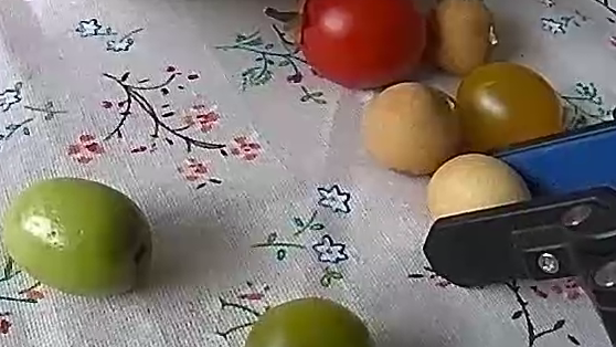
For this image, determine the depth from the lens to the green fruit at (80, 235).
Looks like 184 mm.
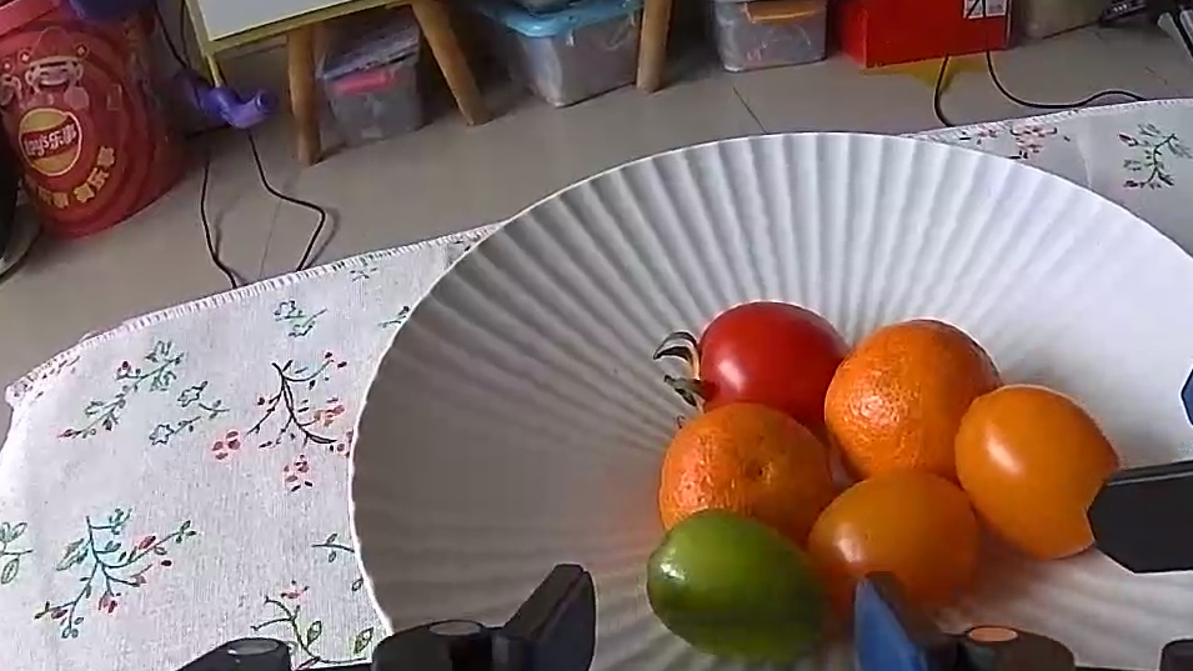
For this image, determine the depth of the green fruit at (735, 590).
Looks like 165 mm.
